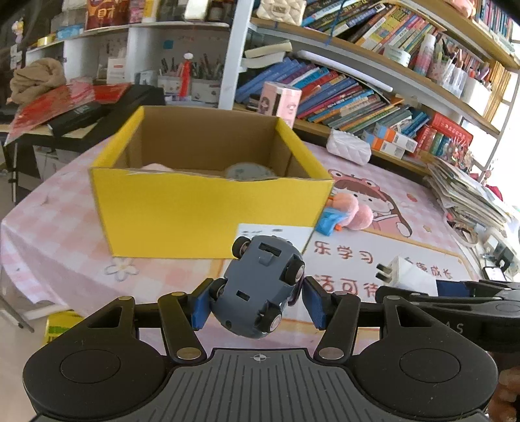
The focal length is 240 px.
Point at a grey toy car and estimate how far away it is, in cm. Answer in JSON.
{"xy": [248, 302], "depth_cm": 12.1}
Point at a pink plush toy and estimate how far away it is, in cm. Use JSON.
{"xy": [360, 217], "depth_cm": 35.8}
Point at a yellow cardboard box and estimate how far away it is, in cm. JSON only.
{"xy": [188, 211], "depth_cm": 22.9}
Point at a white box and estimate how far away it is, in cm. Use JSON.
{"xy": [116, 66], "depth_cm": 65.4}
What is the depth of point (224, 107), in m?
0.651
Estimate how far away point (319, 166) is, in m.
0.261
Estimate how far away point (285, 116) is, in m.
0.465
